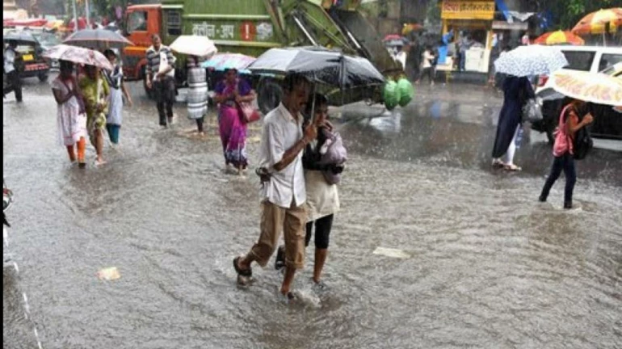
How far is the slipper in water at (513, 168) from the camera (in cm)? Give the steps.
Opposite edges: (503, 168), (521, 168)
Real size ≈ 24.9 cm
Size in pixels = 521 - 503 = 18 px
Focal length ≈ 580 px
Depth = focal length × real size / size in pixels = 580 × 24.9 / 18 = 802.3 cm
